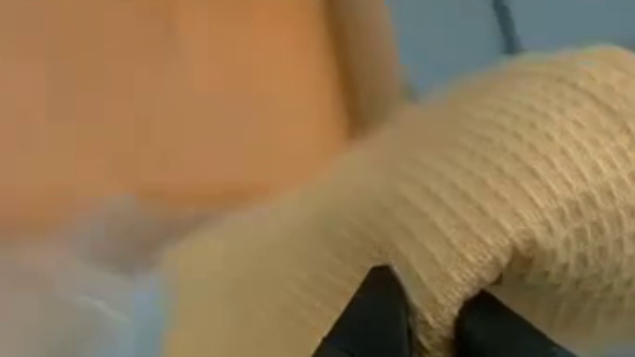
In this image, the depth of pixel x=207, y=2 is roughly 0.412 m.
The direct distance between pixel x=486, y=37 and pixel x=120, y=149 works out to 1.582 m.
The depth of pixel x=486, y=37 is 1.754 m.
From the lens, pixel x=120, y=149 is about 0.354 m away.
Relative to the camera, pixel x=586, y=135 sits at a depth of 0.086 m.
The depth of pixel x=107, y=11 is 0.379 m.
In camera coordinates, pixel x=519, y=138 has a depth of 0.087 m.
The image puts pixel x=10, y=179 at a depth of 0.323 m.
